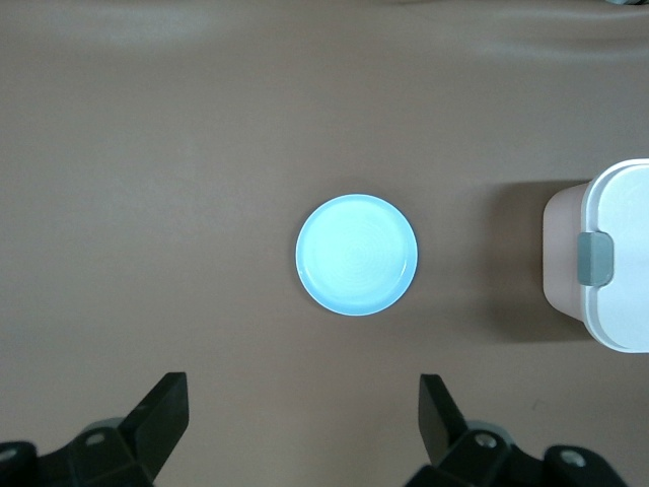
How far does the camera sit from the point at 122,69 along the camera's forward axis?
0.59 meters

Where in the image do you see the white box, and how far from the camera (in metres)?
[620,304], 0.475 metres

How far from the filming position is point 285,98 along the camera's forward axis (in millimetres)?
603

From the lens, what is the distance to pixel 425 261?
62.3 centimetres

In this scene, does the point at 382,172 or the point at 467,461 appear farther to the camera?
the point at 382,172

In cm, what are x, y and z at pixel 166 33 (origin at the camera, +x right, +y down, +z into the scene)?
(-24.5, -32.5, 59.3)

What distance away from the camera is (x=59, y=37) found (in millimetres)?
589

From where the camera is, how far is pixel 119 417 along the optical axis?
0.62 m

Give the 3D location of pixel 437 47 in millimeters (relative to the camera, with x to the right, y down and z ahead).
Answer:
(170, -311, 606)

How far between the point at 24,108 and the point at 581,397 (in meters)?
0.99

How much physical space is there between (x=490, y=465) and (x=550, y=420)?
26.82 inches

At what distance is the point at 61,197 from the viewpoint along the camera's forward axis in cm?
60.2

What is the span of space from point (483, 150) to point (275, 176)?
329mm

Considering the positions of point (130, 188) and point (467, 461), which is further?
point (130, 188)

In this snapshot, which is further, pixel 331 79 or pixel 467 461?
pixel 331 79

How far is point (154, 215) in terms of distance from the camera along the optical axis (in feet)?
1.99

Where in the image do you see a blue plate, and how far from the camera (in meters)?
(356, 254), 0.613 meters

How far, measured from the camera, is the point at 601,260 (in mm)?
469

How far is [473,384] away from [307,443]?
0.29 meters
